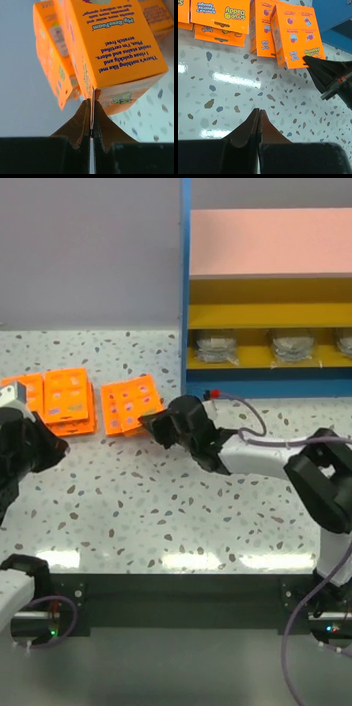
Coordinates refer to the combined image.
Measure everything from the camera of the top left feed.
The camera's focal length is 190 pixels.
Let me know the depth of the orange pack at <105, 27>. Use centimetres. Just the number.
10.3

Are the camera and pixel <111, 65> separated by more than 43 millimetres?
Yes.

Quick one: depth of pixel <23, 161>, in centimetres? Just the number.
3.2

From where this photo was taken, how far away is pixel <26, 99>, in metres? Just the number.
0.602

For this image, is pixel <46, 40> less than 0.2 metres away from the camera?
No.

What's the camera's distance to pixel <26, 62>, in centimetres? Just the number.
61.4

